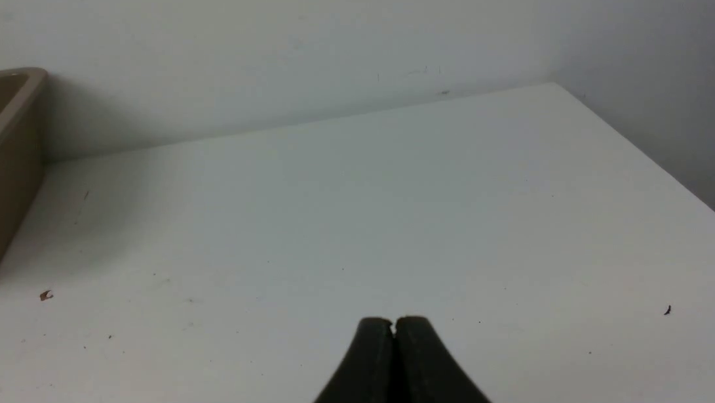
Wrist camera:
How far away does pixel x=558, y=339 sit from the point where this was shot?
31.2 cm
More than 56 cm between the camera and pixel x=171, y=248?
no
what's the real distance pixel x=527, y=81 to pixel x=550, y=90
3.4 cm
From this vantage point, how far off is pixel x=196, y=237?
43.3 cm
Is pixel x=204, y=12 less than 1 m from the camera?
yes
